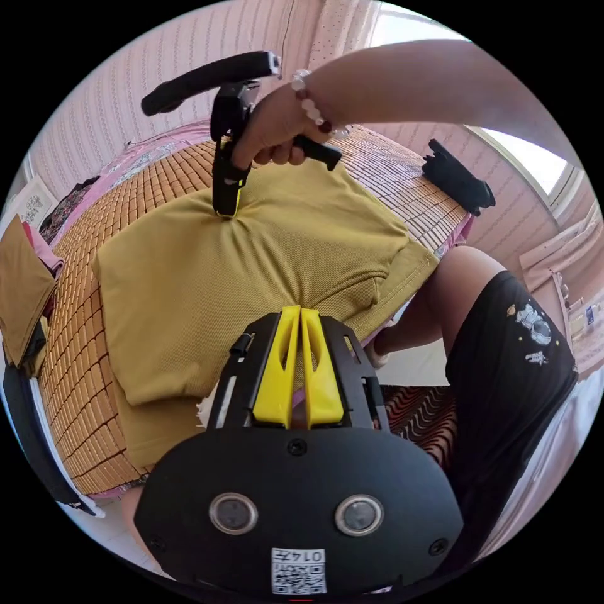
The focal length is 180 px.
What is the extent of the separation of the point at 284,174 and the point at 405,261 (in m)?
0.227

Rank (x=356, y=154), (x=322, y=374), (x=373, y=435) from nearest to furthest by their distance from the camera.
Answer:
(x=373, y=435) → (x=322, y=374) → (x=356, y=154)

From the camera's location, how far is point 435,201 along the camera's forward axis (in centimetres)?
34.7

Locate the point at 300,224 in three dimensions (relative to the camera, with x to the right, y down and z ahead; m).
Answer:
(-0.005, -0.102, 0.201)

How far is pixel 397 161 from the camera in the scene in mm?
451

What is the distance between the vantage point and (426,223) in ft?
0.940

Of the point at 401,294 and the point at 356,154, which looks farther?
the point at 356,154

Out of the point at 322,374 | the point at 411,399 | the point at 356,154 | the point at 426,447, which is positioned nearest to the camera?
the point at 322,374

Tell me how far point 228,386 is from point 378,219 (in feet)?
0.845

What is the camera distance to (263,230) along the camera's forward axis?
19.1 cm

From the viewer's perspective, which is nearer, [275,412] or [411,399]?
[275,412]

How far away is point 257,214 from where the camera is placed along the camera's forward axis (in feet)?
0.663

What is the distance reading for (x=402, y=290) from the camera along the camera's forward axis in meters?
0.200

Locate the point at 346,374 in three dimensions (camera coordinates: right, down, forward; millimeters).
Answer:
(19, 30, 76)

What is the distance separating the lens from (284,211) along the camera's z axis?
20.9 centimetres

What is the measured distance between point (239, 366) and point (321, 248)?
15.4 cm

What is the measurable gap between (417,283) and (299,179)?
9.13 inches

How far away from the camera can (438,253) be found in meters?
0.272

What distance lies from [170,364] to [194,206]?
0.675 ft

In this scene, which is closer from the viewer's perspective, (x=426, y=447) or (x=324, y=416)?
(x=324, y=416)

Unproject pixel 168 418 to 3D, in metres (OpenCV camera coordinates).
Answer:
(-0.134, 0.108, 0.122)

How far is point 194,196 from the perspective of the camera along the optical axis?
0.646 ft
